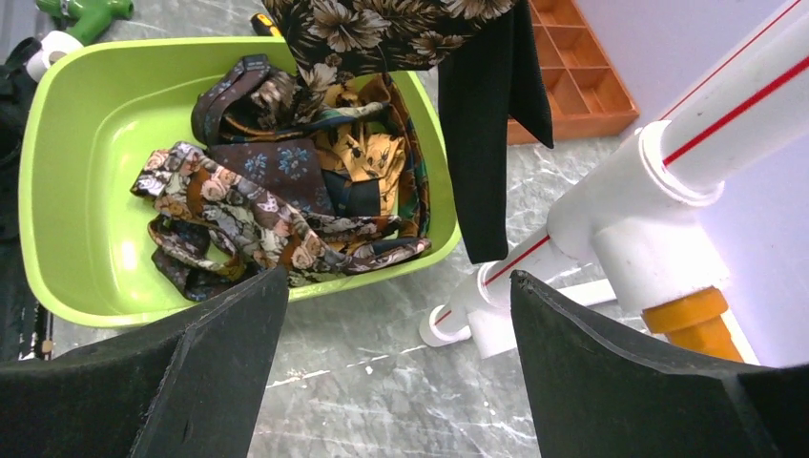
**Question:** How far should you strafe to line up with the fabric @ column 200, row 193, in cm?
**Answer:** Maybe 17.7 cm left.

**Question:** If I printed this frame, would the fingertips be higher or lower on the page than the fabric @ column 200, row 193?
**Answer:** In the frame, the fingertips appear lower than the fabric @ column 200, row 193.

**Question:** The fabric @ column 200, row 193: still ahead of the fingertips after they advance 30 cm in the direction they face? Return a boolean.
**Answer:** False

